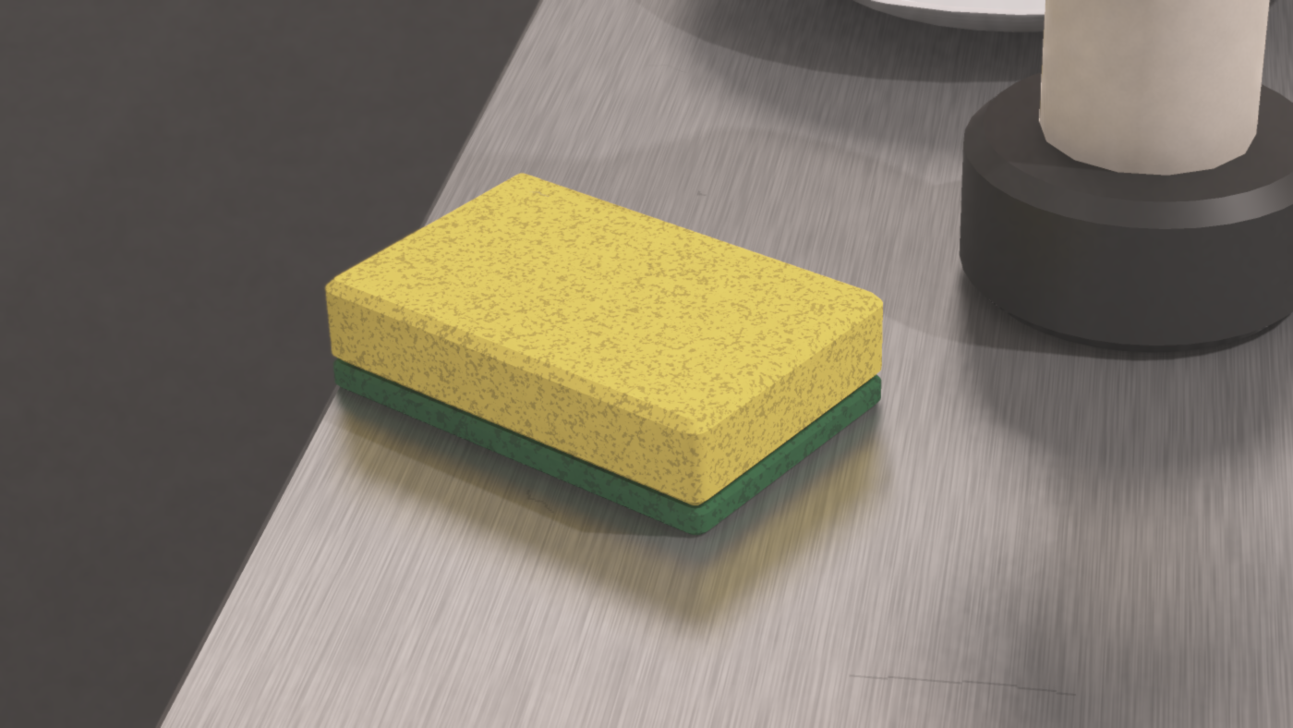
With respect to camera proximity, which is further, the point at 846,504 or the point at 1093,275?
the point at 1093,275

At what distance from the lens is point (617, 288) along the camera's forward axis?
53.2cm

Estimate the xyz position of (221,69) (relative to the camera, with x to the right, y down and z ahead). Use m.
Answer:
(-0.401, -0.277, 2.516)

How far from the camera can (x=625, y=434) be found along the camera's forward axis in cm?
49.9

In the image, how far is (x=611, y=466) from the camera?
0.505m

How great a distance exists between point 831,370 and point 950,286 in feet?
0.231

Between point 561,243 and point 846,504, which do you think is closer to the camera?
point 846,504

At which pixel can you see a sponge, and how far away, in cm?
(609, 348), 51.1 cm

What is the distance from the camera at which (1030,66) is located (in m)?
0.677

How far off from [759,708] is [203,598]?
136.6cm

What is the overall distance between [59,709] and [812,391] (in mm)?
1252

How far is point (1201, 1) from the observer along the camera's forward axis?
52.7 centimetres

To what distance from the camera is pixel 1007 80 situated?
669 millimetres

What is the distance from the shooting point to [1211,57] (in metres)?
0.534

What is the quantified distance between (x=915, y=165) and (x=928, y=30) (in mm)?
79

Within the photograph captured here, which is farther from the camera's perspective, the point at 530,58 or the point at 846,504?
the point at 530,58

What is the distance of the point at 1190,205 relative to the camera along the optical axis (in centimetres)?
53.5

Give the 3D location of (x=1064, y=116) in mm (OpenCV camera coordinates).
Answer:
(86, -51, 552)
